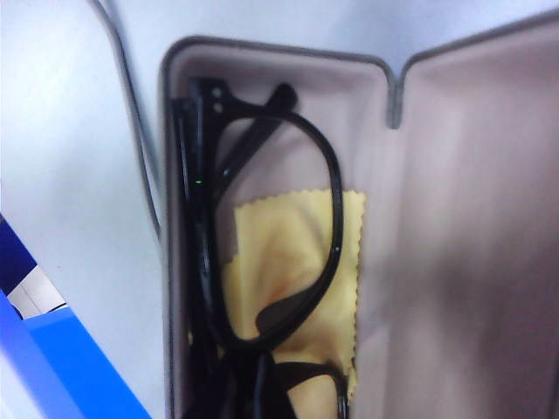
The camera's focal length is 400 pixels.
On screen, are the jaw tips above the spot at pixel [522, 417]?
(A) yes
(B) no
A

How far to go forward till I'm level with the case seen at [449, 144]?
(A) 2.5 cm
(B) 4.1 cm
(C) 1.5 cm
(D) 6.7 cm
B

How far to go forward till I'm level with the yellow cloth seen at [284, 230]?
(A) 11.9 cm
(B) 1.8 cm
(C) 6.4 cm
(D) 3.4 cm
D

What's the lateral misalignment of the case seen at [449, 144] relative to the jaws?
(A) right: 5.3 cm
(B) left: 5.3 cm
A

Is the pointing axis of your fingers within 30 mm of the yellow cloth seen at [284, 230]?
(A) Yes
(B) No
A

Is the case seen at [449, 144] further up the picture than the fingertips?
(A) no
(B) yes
B

